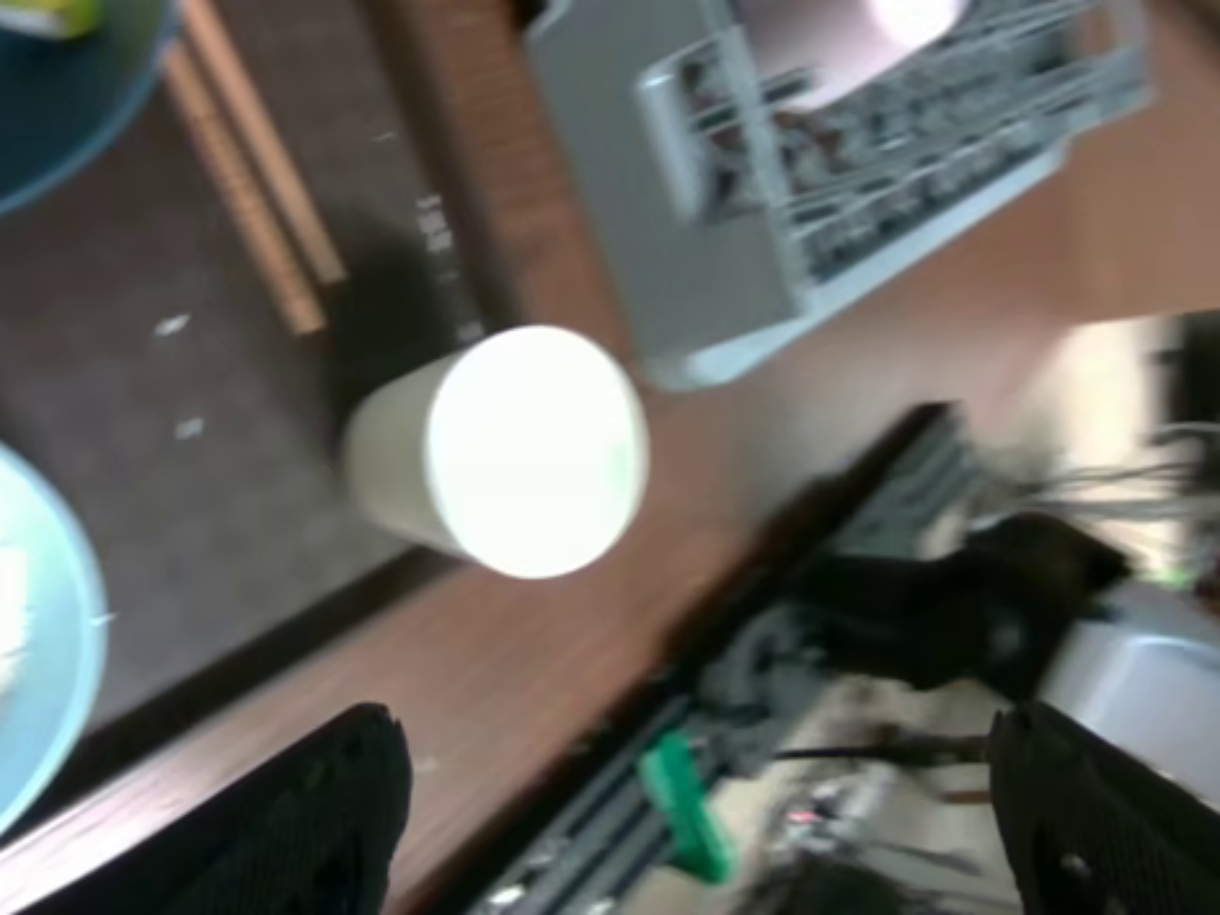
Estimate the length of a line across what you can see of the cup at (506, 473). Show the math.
True size ≈ 7.2 cm
Endpoints: (454, 356), (551, 576)
Size in pixels = √((551 - 454)² + (576 - 356)²) = 240 px
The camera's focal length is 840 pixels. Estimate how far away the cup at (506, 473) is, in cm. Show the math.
Depth = focal length · true size / size in pixels = 840 · 7.2 / 240 = 25.2 cm
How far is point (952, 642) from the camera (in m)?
0.373
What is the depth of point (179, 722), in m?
0.255
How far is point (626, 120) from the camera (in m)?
0.337
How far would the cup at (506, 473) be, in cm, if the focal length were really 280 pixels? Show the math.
Depth = focal length · true size / size in pixels = 280 · 7.2 / 240 = 8.4 cm
